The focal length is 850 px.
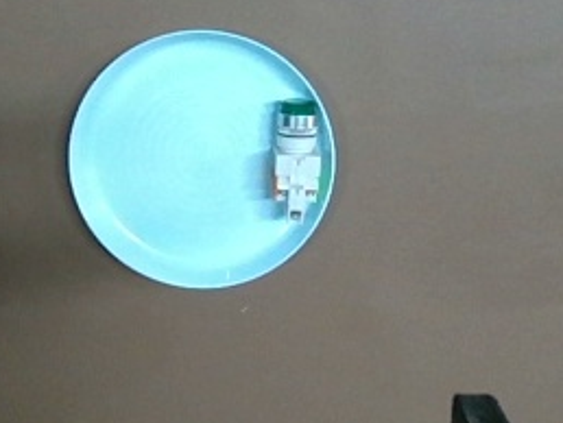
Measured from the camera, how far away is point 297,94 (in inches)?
23.00

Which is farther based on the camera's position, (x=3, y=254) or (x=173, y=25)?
(x=3, y=254)

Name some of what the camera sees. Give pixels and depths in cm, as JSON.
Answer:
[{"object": "blue plate", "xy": [169, 188], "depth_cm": 60.4}, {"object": "small white-and-green component", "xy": [295, 160], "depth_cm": 57.1}]

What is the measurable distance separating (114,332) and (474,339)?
0.877 feet

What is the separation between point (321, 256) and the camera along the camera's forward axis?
0.627 metres

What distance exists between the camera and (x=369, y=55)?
0.585 meters

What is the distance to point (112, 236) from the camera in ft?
1.983

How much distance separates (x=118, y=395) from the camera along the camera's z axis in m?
0.654

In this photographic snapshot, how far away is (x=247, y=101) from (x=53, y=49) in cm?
14.0

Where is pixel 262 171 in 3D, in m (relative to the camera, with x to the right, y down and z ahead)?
(-0.013, -0.030, 0.603)

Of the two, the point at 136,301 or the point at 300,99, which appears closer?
the point at 300,99

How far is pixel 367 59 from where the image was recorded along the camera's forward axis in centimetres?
58.6

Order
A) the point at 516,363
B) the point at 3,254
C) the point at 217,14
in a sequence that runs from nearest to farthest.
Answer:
the point at 217,14 < the point at 3,254 < the point at 516,363

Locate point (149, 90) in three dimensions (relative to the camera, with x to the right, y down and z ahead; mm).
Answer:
(-92, -85, 583)

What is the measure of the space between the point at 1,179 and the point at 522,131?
0.374 metres

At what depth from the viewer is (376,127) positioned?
0.600 metres

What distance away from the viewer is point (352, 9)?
57.5 cm

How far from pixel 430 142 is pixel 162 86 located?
194 millimetres
